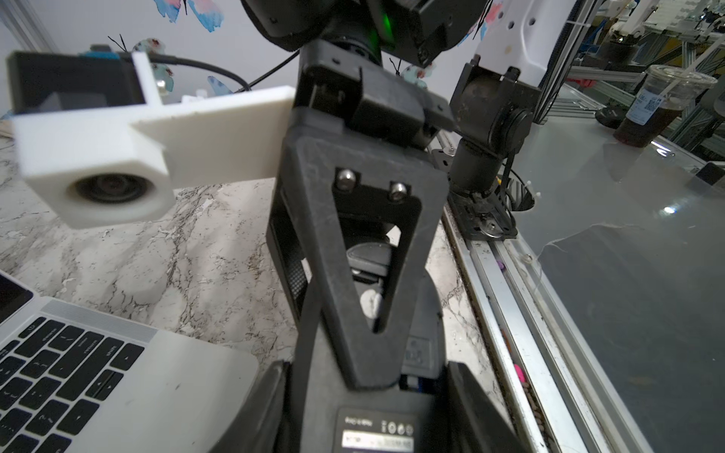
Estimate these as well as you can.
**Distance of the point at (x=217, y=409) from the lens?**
18.0 centimetres.

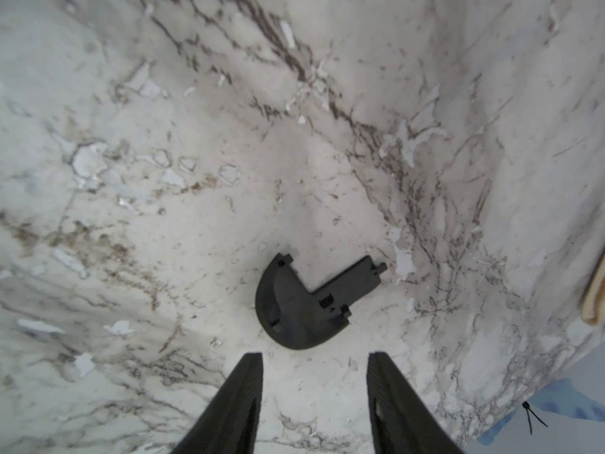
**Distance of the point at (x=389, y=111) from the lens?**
8.7 centimetres.

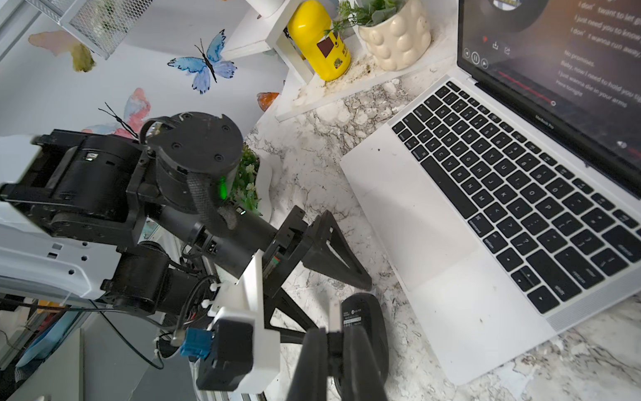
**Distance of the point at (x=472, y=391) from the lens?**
24.0 centimetres.

